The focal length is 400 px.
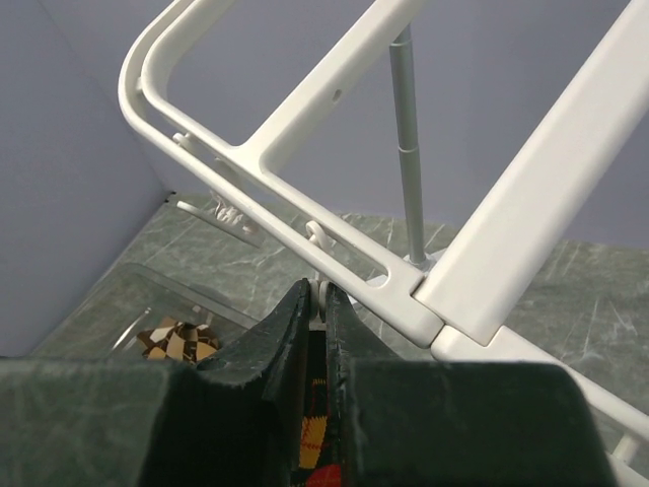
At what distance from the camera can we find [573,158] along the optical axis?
121mm

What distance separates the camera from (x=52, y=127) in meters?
0.732

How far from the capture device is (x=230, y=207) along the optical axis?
152 millimetres

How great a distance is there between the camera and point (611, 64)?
13.1cm

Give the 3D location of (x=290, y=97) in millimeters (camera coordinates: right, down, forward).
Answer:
(-16, -56, 155)

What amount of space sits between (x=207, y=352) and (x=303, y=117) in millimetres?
514

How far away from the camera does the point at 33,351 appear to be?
2.387ft

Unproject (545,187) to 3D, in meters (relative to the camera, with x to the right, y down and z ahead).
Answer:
(0.064, -0.016, 0.119)

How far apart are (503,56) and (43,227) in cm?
81.7

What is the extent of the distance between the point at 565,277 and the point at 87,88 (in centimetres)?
92.7

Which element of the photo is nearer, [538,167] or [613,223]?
[538,167]

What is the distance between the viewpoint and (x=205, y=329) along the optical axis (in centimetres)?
63.8

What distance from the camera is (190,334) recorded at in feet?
2.022

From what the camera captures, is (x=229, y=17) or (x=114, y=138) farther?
(x=114, y=138)

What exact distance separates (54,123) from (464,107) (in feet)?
2.377

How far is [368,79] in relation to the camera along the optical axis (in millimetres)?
570

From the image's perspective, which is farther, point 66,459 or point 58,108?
point 58,108

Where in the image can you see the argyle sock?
(319, 436)
